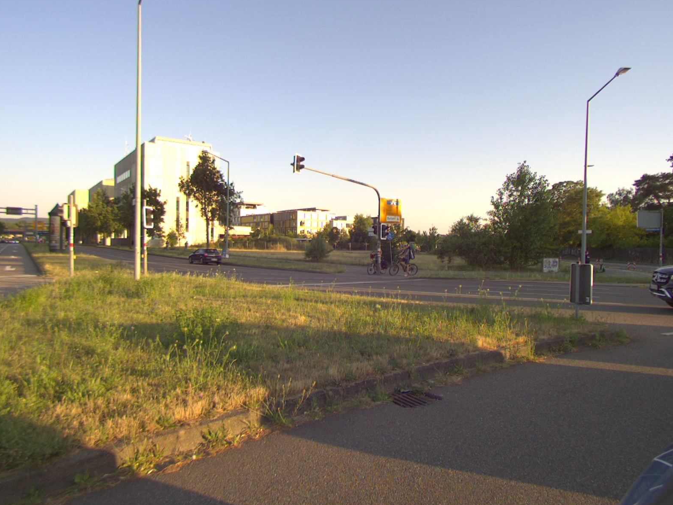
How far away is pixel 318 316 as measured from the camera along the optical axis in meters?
7.91

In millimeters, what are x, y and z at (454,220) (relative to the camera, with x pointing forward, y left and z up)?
(32052, -8840, 2333)

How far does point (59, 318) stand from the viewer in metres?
7.07

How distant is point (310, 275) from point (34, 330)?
17.3 m

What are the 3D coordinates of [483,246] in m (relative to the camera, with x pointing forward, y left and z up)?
(31.73, -10.91, 0.46)

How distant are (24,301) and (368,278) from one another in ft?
51.2

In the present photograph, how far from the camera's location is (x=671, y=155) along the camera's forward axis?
57860mm

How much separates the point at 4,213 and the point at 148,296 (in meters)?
80.1

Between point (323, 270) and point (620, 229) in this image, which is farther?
point (620, 229)

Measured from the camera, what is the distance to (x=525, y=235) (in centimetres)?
3058

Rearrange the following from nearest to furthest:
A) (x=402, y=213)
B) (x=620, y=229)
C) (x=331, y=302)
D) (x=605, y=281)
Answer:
(x=331, y=302) → (x=605, y=281) → (x=402, y=213) → (x=620, y=229)

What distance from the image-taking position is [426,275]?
2407 cm

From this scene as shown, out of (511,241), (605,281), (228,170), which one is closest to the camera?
(605,281)

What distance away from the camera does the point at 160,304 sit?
28.4ft

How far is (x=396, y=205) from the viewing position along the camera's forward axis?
26813 mm

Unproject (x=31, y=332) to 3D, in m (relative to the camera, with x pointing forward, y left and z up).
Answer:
(5.93, 4.32, -1.09)

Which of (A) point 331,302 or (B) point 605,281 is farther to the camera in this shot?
(B) point 605,281

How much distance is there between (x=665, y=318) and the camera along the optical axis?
9796mm

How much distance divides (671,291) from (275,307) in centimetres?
1019

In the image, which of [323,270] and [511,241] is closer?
[323,270]

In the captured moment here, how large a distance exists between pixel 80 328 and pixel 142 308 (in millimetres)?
1794

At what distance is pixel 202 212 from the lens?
44984 millimetres

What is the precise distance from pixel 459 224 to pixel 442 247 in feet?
7.57
